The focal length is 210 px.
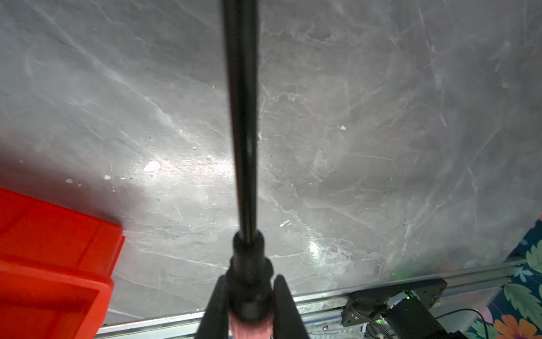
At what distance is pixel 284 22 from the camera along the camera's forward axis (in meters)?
0.16

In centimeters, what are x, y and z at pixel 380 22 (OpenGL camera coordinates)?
(9.1, 11.4, -17.9)

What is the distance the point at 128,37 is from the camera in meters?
0.13

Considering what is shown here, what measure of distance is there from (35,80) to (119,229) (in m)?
0.12

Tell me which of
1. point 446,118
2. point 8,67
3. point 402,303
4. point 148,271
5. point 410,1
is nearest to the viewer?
point 8,67

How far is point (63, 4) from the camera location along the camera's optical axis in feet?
0.39

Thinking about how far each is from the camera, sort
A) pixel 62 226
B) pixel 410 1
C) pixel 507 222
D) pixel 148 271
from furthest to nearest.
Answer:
pixel 507 222
pixel 148 271
pixel 410 1
pixel 62 226

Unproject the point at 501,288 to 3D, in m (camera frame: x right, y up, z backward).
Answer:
(0.512, -0.248, -0.508)

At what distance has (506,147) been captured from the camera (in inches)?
11.78

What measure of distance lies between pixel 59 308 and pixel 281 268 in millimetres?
238

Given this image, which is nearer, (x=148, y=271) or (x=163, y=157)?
(x=163, y=157)

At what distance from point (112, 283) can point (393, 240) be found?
13.37 inches

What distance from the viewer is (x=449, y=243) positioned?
1.213ft

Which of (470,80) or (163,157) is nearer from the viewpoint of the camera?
(163,157)

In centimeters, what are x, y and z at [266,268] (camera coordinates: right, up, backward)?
(-0.2, -3.3, -7.7)

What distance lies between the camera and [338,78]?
18.9cm

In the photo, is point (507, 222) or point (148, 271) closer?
point (148, 271)

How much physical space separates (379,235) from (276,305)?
27.8 cm

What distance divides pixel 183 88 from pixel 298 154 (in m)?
0.12

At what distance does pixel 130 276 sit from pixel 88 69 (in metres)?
0.19

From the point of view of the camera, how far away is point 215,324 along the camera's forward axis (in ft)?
0.22

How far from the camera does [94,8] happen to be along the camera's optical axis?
0.12 meters

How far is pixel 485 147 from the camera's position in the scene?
0.943ft
